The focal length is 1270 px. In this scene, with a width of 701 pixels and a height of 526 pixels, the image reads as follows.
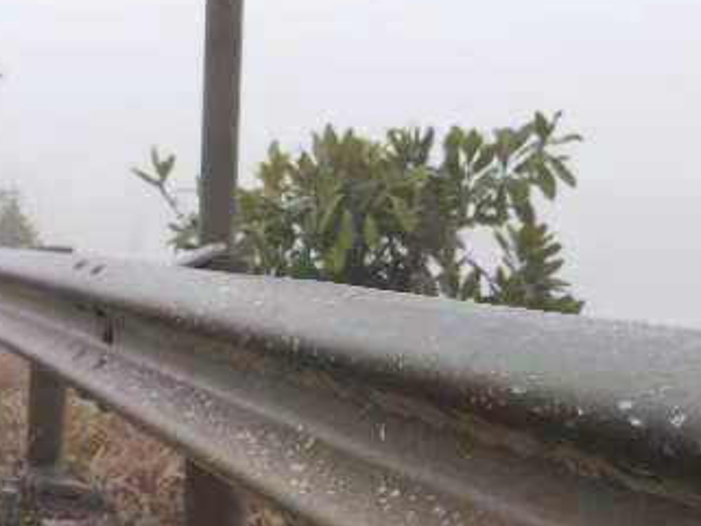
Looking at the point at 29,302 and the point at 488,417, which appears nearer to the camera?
the point at 488,417

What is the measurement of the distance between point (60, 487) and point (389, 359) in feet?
10.1

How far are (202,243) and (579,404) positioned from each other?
2.14 m

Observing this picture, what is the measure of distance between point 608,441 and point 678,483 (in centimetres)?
7

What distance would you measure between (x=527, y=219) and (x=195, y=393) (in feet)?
8.62

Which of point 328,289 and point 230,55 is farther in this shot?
point 230,55

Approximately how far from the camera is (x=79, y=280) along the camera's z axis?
3039mm

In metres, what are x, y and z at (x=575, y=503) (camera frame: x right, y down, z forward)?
(0.21, 0.22, 1.21)

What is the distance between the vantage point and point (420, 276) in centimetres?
476

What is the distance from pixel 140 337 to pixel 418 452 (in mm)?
1236

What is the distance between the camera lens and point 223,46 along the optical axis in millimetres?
3131

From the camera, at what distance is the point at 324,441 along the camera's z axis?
172 cm

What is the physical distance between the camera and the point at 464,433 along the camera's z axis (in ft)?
4.55

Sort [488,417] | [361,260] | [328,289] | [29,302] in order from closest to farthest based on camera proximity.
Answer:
1. [488,417]
2. [328,289]
3. [29,302]
4. [361,260]

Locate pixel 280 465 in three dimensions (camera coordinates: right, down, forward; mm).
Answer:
(-100, 294, 1833)

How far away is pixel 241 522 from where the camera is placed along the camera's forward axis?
270 centimetres

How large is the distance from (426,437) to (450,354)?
0.50 feet

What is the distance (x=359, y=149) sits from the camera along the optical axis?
15.6 feet

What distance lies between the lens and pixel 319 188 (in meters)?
4.73

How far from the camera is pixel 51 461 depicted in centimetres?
444

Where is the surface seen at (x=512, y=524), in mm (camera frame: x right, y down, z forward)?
(161, 263, 1293)

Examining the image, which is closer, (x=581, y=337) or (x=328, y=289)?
(x=581, y=337)

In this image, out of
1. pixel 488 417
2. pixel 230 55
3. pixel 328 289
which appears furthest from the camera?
pixel 230 55
